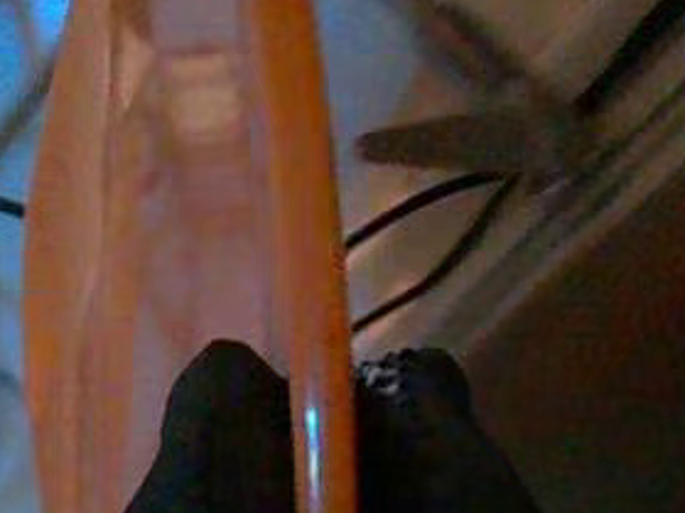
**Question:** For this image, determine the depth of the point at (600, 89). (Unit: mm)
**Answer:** Roughly 453 mm.

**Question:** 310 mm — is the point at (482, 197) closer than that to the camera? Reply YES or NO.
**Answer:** NO

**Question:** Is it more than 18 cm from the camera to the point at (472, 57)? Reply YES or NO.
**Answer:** YES

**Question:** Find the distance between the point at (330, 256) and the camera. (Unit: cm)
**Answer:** About 7.5 cm from the camera.

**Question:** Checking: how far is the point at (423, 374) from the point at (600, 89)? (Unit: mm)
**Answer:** 393 mm or so.

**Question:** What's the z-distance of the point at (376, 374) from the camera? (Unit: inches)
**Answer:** Maybe 3.3 in.

